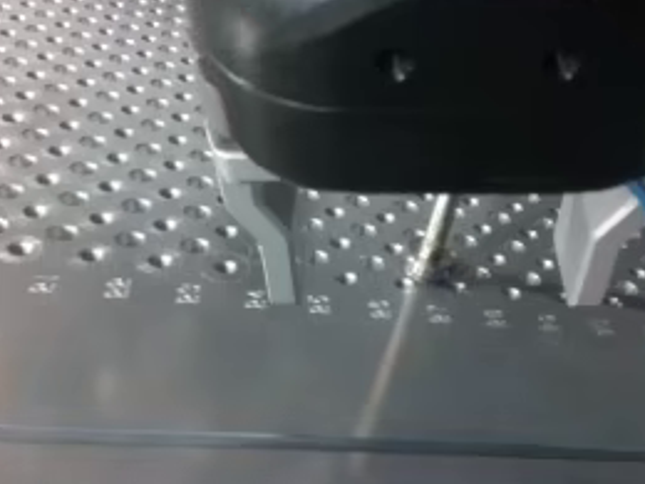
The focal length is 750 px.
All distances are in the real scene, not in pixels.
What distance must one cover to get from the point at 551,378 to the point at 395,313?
52 millimetres

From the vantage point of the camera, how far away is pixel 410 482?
0.186 meters

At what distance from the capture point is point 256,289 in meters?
0.238

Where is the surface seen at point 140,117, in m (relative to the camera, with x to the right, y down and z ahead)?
(-0.074, -0.050, 0.314)

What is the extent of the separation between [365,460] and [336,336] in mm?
46

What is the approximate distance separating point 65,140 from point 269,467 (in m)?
0.163

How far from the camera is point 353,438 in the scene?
0.195 metres

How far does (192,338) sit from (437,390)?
0.071m

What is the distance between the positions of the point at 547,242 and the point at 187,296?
0.145 meters

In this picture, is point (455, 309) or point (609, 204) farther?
point (455, 309)

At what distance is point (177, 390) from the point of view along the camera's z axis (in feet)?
0.649

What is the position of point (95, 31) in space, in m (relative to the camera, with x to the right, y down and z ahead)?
(-0.110, -0.103, 0.379)

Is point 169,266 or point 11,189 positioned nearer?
point 169,266

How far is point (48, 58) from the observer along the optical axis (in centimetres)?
34.6

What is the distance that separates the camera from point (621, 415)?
0.220 metres

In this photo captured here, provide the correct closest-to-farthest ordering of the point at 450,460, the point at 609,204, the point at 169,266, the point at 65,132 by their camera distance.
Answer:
the point at 609,204 → the point at 450,460 → the point at 169,266 → the point at 65,132

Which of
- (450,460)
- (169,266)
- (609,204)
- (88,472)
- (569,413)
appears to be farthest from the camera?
(169,266)

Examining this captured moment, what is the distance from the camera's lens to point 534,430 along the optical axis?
208 mm

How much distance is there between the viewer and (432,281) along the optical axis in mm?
258

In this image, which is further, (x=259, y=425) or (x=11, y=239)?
(x=11, y=239)

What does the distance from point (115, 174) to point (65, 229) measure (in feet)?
0.124

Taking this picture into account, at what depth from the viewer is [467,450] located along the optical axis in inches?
7.81

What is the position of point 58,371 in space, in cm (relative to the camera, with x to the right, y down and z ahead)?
(-6.7, 3.3, 19.7)
